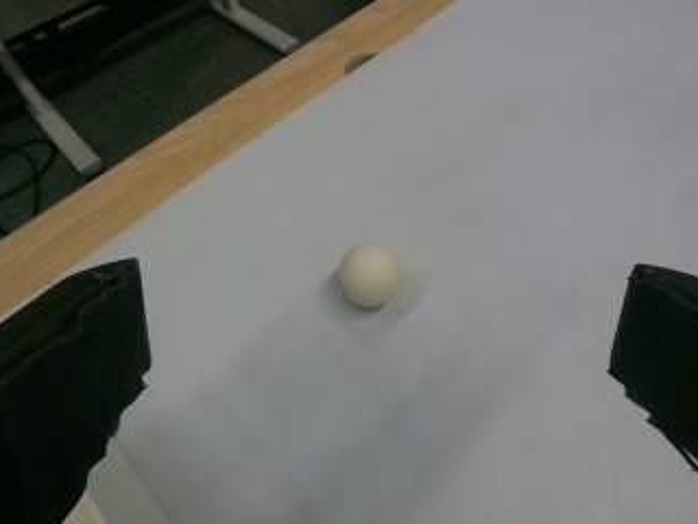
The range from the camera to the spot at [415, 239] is 0.33 metres.
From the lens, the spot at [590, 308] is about 0.29 metres away.
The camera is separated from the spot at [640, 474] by 0.24 metres.
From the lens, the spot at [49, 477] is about 0.06 metres away.
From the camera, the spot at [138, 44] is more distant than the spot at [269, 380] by 1.44 metres.
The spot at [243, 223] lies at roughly 0.35 metres from the camera.
